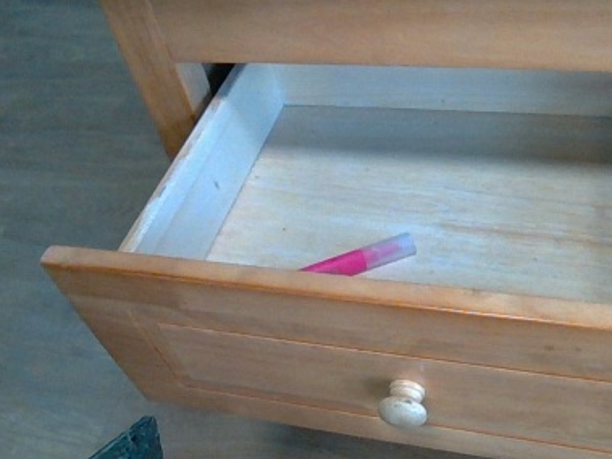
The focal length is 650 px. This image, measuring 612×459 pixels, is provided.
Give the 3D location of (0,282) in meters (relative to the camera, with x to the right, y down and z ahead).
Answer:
(-0.433, 0.077, 0.949)

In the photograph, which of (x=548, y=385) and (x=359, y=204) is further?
(x=359, y=204)

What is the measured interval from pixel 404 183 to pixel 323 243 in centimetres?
8.0

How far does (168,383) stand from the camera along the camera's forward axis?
404 mm

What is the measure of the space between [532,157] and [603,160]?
0.166ft

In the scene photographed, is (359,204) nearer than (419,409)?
No

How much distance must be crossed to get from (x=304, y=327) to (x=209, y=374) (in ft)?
0.31

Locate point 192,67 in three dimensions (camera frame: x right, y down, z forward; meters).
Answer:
(-0.076, -0.111, 0.461)

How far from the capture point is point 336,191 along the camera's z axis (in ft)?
1.61

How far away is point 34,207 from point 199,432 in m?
0.53

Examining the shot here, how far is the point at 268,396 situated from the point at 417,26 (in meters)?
0.23

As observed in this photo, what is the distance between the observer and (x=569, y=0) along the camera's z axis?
0.33 metres

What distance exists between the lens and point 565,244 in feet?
1.36

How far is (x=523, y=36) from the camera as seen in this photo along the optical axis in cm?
35.3

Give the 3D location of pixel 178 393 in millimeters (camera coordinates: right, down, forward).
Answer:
(-81, 105, 412)

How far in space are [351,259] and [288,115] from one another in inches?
7.36

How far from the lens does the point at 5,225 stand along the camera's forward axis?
3.392ft

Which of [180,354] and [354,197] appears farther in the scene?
[354,197]

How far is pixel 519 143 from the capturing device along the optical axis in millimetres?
489

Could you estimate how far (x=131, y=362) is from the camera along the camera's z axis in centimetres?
39.5

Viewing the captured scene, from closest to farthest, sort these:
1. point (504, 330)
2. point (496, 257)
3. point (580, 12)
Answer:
point (504, 330) < point (580, 12) < point (496, 257)

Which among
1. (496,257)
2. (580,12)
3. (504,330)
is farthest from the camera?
(496,257)

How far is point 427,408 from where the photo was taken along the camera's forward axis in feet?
1.09
